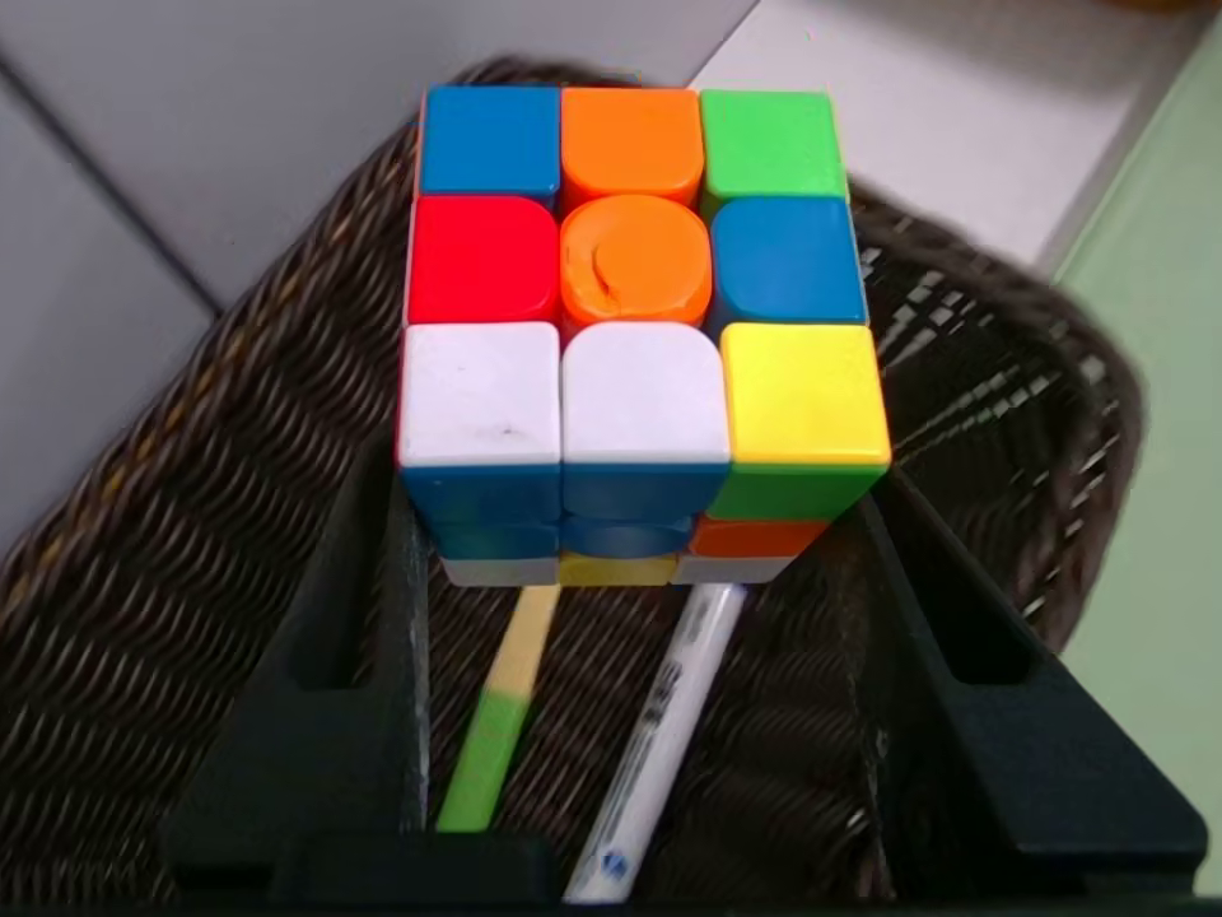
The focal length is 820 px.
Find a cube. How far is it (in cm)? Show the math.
Location: (800, 367)
Opposite edges: (798, 518), (801, 325)
Span in pixels = sqrt((801 - 798)^2 + (518 - 325)^2) = 193 px
Real span: about 2.6 cm
Depth = focal length * real span / span in pixels = 820 * 2.6 / 193 = 11.0 cm
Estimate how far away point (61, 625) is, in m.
0.188
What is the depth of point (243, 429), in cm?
20.6
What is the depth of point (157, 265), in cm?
17.7
